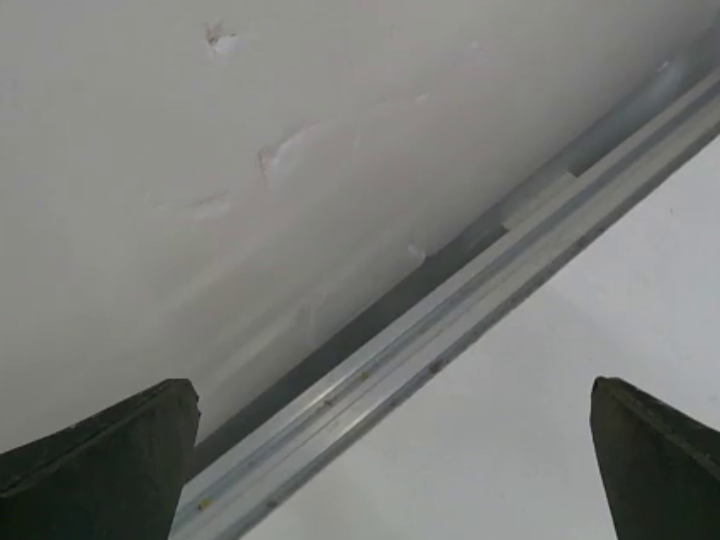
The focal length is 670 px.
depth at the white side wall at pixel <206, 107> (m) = 0.255
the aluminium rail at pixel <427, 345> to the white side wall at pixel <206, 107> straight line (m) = 0.164
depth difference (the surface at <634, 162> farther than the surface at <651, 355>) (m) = 0.113
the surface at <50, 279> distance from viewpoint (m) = 0.252
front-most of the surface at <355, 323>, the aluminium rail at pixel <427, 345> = aluminium rail at pixel <427, 345>
